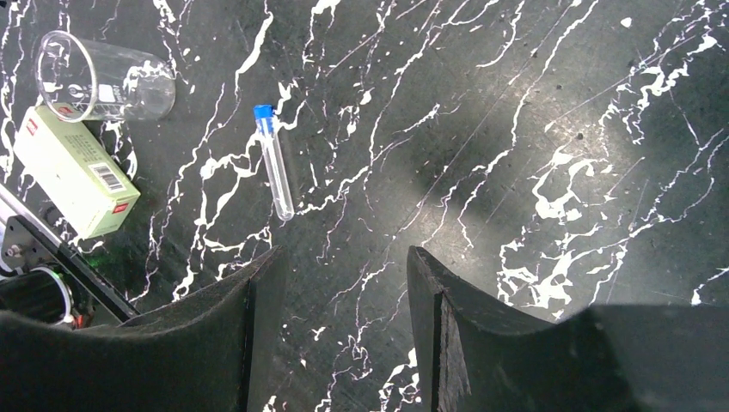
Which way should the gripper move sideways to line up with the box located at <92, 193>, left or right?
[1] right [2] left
2

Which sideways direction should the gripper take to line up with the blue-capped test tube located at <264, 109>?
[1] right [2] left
2

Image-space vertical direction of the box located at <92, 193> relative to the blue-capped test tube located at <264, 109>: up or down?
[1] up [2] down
2

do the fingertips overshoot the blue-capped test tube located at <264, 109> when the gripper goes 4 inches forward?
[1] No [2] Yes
1

